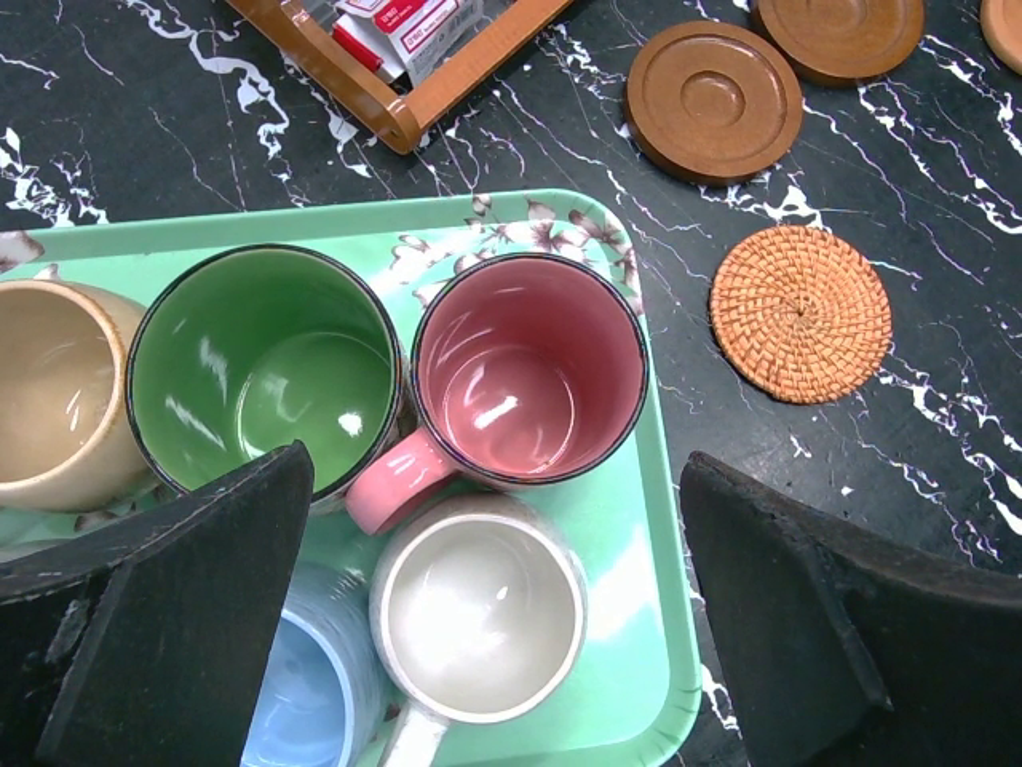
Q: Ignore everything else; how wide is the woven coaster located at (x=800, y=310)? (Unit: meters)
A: Edge to edge, the woven coaster located at (x=800, y=310) spans 0.105 meters.
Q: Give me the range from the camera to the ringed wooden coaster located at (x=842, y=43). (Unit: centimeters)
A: The distance from the camera to the ringed wooden coaster located at (x=842, y=43) is 39.5 centimeters.
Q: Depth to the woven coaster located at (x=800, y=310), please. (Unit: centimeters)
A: The woven coaster located at (x=800, y=310) appears at a camera distance of 36.1 centimeters.
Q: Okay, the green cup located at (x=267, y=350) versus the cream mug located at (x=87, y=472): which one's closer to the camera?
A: Comparing how far the green cup located at (x=267, y=350) and the cream mug located at (x=87, y=472) are from the camera, the nearer is the cream mug.
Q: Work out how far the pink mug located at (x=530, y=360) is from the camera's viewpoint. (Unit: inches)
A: The distance from the camera to the pink mug located at (x=530, y=360) is 13.3 inches.
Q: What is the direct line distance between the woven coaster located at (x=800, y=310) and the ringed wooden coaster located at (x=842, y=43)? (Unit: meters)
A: distance from the woven coaster located at (x=800, y=310) to the ringed wooden coaster located at (x=842, y=43) is roughly 0.183 meters
